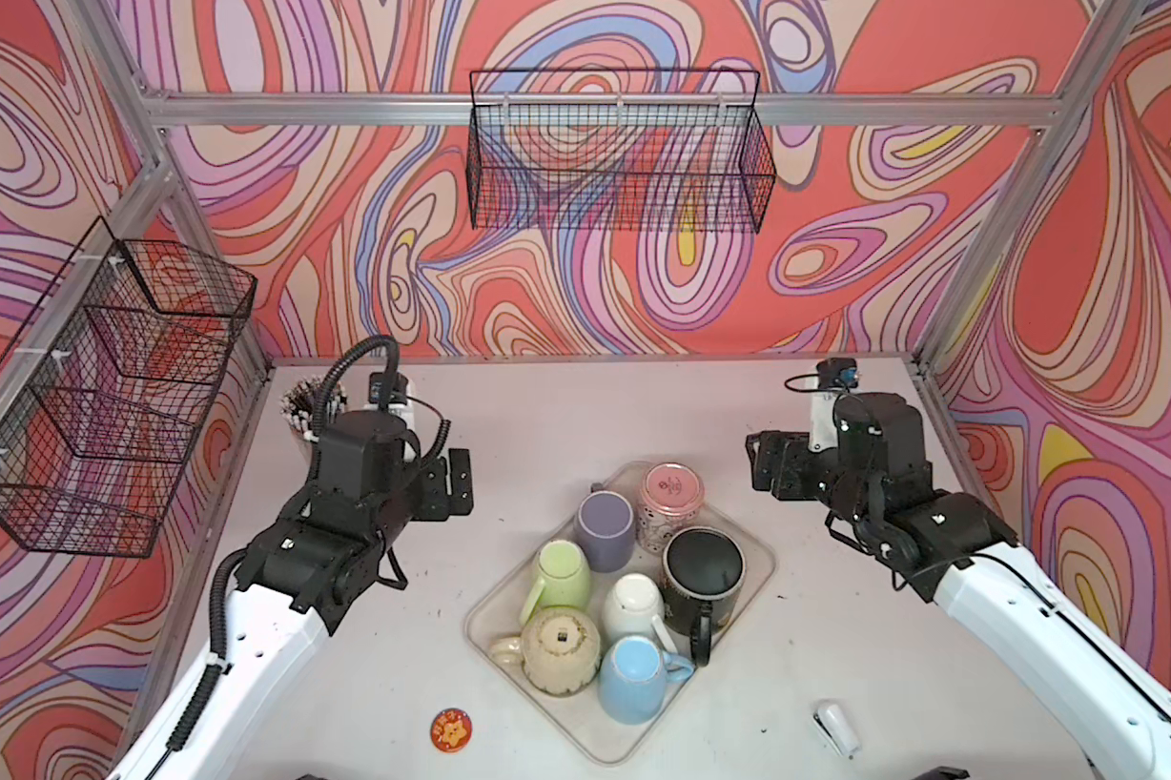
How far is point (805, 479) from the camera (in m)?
0.704
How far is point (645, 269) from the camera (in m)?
1.142
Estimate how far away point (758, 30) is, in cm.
86.9
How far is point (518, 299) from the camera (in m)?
1.179
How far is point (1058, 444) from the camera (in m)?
0.943
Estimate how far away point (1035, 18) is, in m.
0.838
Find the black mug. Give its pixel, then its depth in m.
(702, 587), 0.825 m
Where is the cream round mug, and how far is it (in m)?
(558, 649), 0.812 m
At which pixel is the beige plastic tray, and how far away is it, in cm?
(610, 610), 85.3 cm
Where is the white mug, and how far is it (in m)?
(632, 604), 0.822 m
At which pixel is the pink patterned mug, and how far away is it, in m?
(671, 492), 0.919 m
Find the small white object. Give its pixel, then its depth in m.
(834, 726), 0.816 m
